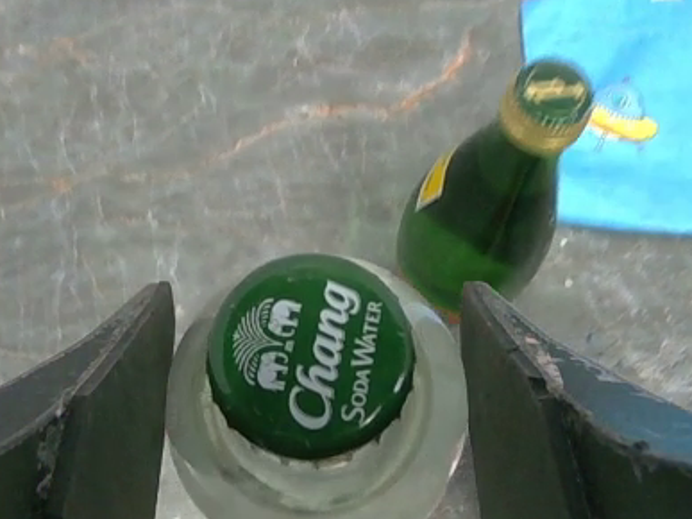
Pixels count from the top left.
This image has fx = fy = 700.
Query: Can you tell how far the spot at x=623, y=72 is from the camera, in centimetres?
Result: It's roughly 43.1 centimetres from the lens.
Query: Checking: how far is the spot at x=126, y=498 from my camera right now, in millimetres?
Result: Depth: 109 millimetres.
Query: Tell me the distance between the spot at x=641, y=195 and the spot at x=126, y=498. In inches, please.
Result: 14.3 inches or so.
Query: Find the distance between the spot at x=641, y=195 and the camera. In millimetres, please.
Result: 402 millimetres.
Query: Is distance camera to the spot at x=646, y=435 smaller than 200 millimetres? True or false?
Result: true
